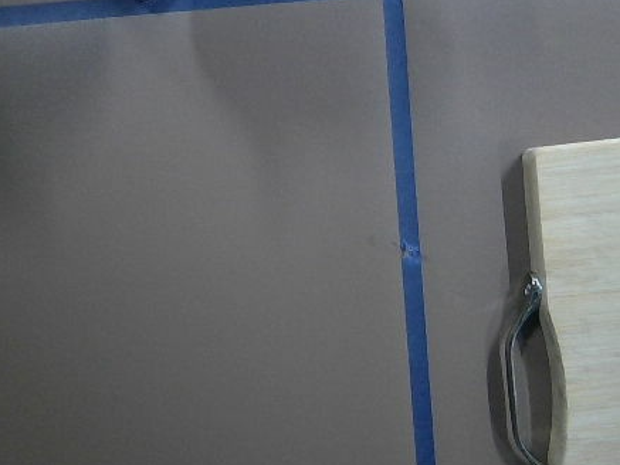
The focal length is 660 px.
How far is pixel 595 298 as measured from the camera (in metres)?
0.317

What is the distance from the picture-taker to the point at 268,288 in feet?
1.082

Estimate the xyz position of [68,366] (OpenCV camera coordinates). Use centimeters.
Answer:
(-12.0, 6.7, 32.9)

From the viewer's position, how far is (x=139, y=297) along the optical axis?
0.328 m

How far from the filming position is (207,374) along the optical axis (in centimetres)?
33.1

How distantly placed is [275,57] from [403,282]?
12.8 cm

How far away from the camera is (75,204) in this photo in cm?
32.5

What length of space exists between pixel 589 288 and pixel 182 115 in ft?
0.702

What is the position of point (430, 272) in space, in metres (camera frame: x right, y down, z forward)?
(0.060, 0.020, 0.331)

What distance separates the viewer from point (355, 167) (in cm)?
32.7

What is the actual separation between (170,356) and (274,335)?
53 millimetres

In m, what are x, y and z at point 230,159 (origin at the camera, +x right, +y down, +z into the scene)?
(-0.039, -0.036, 0.326)

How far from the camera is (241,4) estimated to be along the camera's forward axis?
1.056 feet

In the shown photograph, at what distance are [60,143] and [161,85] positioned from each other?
5.7 centimetres

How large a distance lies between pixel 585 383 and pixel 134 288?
225 millimetres

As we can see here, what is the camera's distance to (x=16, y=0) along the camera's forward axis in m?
0.320

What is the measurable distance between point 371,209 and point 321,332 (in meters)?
0.067

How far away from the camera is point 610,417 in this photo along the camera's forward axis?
1.052 ft
